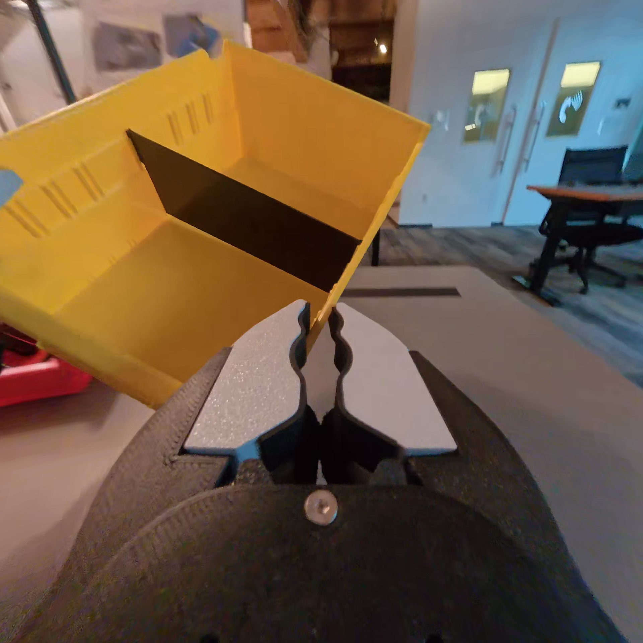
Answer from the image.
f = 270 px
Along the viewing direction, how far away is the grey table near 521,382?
Roughly 312 mm

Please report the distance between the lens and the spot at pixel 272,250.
Roughly 229 mm

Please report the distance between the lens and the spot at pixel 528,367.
Roughly 334 mm

